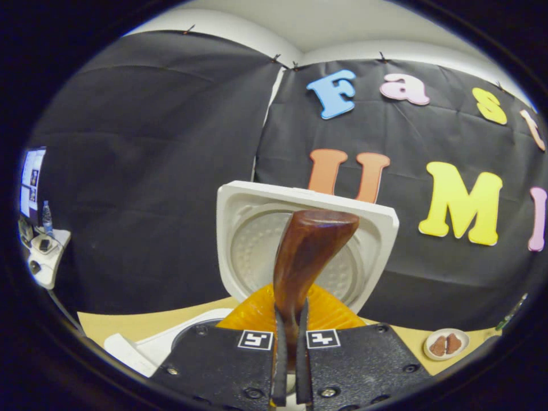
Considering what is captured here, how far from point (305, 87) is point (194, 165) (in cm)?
70.6

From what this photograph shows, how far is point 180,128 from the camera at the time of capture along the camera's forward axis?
0.778 meters

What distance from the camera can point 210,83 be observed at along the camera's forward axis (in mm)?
791

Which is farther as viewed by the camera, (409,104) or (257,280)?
(409,104)

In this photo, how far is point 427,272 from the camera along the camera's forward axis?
425 mm

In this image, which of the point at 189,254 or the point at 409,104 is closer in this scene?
the point at 409,104

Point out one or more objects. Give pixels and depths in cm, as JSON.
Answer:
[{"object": "lid", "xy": [242, 228], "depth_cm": 23.2}, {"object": "spoon", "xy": [309, 252], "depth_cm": 8.0}]

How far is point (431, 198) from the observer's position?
18.26 inches

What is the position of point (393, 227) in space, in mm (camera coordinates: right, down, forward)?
(116, 24, 150)

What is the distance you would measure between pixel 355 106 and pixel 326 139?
23.3cm

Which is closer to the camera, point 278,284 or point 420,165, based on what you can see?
point 278,284

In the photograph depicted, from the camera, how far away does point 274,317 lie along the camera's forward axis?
0.289 feet

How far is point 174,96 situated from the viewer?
69.0 cm

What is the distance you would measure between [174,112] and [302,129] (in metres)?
0.670

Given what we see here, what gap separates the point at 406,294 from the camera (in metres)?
0.452

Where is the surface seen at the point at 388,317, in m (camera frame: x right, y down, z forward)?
(0.427, 0.490, 0.465)

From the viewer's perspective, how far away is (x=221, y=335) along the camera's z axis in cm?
6.2

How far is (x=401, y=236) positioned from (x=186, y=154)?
1004mm
